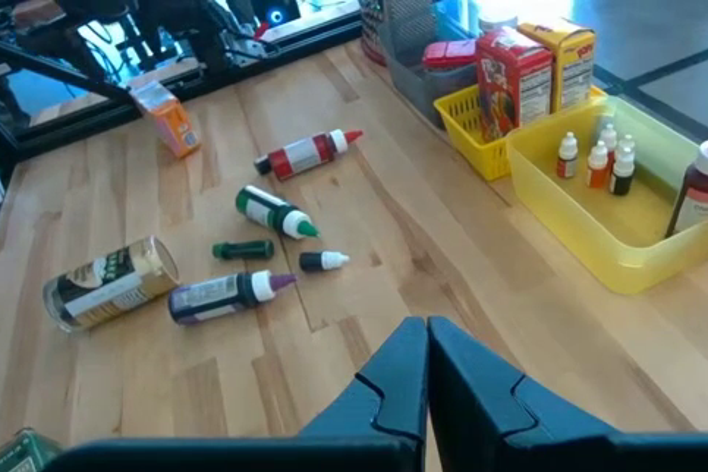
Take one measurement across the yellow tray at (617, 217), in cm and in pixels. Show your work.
Real size: about 18.9 cm
Edges: (560, 113), (705, 258)
Size in the image = sqrt((705 - 560)^2 + (258 - 113)^2) = 205 px
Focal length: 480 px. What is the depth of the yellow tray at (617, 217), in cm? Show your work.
Depth = focal length * real size / size in the image = 480 * 18.9 / 205 = 44.3 cm
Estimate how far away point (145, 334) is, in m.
0.46
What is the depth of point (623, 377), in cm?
34.5
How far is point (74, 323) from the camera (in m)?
0.45
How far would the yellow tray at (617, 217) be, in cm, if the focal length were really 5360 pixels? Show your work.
Depth = focal length * real size / size in the image = 5360 * 18.9 / 205 = 494.2 cm
